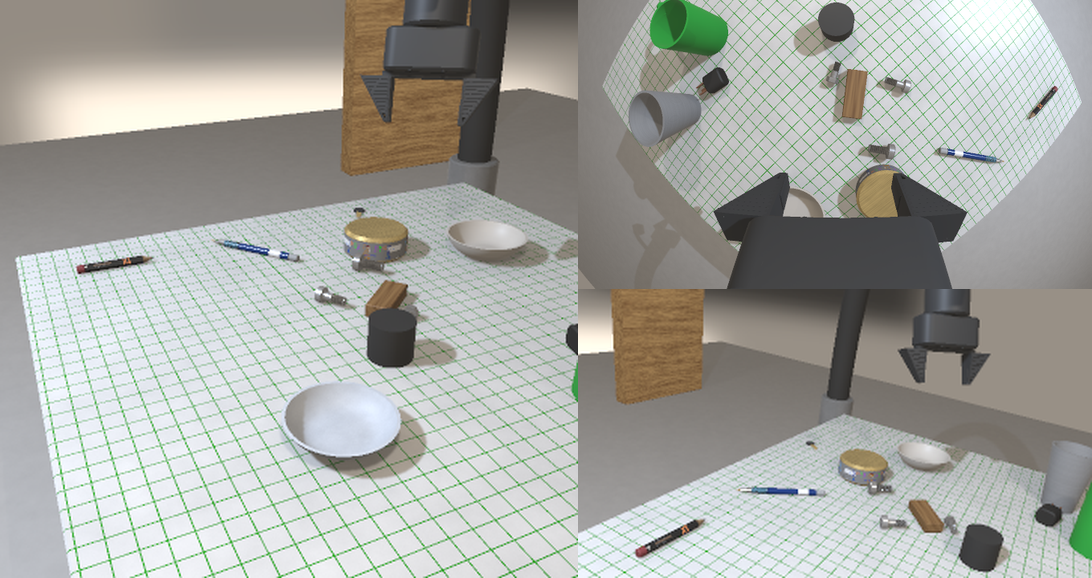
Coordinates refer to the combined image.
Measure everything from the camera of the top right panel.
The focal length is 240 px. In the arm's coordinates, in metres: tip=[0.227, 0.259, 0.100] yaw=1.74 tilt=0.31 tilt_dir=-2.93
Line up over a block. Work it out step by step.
Block: at (854, 94)
Where the gripper would land: (842, 130)
Error right in the image ≈ 0.016 m
Error up in the image ≈ 0.054 m
Image right, in the arm's axes = (cos(yaw), sin(yaw)) = (cos(1.74), sin(1.74)) = (-0.168, 0.986)
Image up, in the arm's axes = (-sin(yaw), cos(yaw)) = (-0.986, -0.168)
Move = error right * image right + error up * image up = 0.016 * (-0.168, 0.986) + 0.054 * (-0.986, -0.168) = (-0.056, 0.007) m
New position = tip + move = (0.227, 0.259) + (-0.056, 0.007) = (0.171, 0.266) m
Length of the move = sqrt((-0.056)^2 + 0.007^2) = 0.056 m
Lined up already (within 0.02 m)? 0.056 >= 0.02, so no
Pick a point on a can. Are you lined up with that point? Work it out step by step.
Can: at (877, 192)
Where the gripper would land: (842, 130)
Error right in the image ≈ 0.051 m
Error up in the image ≈ -0.083 m
Image right, in the arm's axes = (cos(yaw), sin(yaw)) = (cos(1.74), sin(1.74)) = (-0.168, 0.986)
Image up, in the arm's axes = (-sin(yaw), cos(yaw)) = (-0.986, -0.168)
Move = error right * image right + error up * image up = 0.051 * (-0.168, 0.986) + (-0.083) * (-0.986, -0.168) = (0.073, 0.064) m
New position = tip + move = (0.227, 0.259) + (0.073, 0.064) = (0.300, 0.323) m
Length of the move = sqrt(0.073^2 + 0.064^2) = 0.097 m
Lined up (within 0.02 m)? 0.097 >= 0.02, so no
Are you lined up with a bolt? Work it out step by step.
Bolt: at (883, 150)
Where the gripper would land: (842, 130)
Error right in the image ≈ 0.060 m
Error up in the image ≈ -0.025 m
Image right, in the arm's axes = (cos(yaw), sin(yaw)) = (cos(1.74), sin(1.74)) = (-0.168, 0.986)
Image up, in the arm's axes = (-sin(yaw), cos(yaw)) = (-0.986, -0.168)
Move = error right * image right + error up * image up = 0.060 * (-0.168, 0.986) + (-0.025) * (-0.986, -0.168) = (0.015, 0.063) m
New position = tip + move = (0.227, 0.259) + (0.015, 0.063) = (0.242, 0.322) m
Length of the move = sqrt(0.015^2 + 0.063^2) = 0.065 m
Lined up (within 0.02 m)? 0.065 >= 0.02, so no
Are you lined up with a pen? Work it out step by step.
Pen: at (968, 155)
Where the gripper would land: (842, 130)
Error right in the image ≈ 0.204 m
Error up in the image ≈ -0.035 m
Image right, in the arm's axes = (cos(yaw), sin(yaw)) = (cos(1.74), sin(1.74)) = (-0.168, 0.986)
Image up, in the arm's axes = (-sin(yaw), cos(yaw)) = (-0.986, -0.168)
Move = error right * image right + error up * image up = 0.204 * (-0.168, 0.986) + (-0.035) * (-0.986, -0.168) = (0.000, 0.207) m
New position = tip + move = (0.227, 0.259) + (0.000, 0.207) = (0.227, 0.466) m
Length of the move = sqrt(0.000^2 + 0.207^2) = 0.207 m
Lined up (within 0.02 m)? 0.207 >= 0.02, so no
